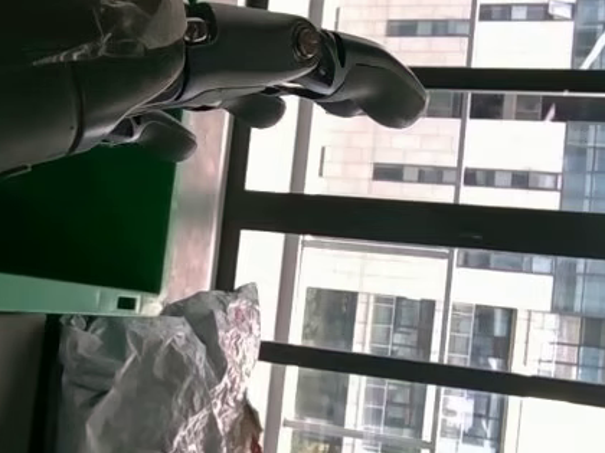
Input: Please give distance of pixel (x=82, y=376) from pixel (x=28, y=204). In cm, please. Answer in JSON.
Output: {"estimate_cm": 10.9}
Input: Please give distance of pixel (x=137, y=276) from pixel (x=45, y=240). In cm, please. Answer in JSON.
Output: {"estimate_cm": 5.7}
Input: Please give distance of pixel (x=130, y=266) from pixel (x=97, y=269). In cm, please. Answer in JSON.
Output: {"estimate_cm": 1.9}
Input: In this photo, does pixel (x=130, y=266) lie less than 20 cm from the point the shot was taken from? Answer in JSON.
Output: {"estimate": false}
Input: what is distance of pixel (x=45, y=240) to the camera
In cm, please. Answer in JSON.
Output: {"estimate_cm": 34.7}
Input: How far from the camera would you say pixel (x=82, y=376) is (cm)? Answer in JSON.
Output: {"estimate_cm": 37.0}
